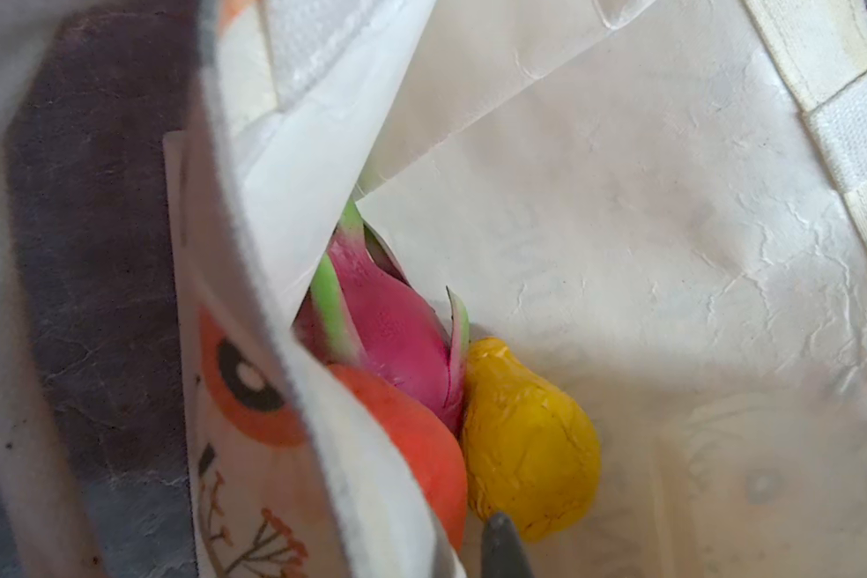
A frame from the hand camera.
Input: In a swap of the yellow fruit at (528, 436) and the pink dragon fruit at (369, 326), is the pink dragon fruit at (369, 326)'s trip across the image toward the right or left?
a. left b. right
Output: b
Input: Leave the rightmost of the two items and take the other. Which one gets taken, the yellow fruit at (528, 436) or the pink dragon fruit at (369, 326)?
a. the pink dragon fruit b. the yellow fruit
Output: a
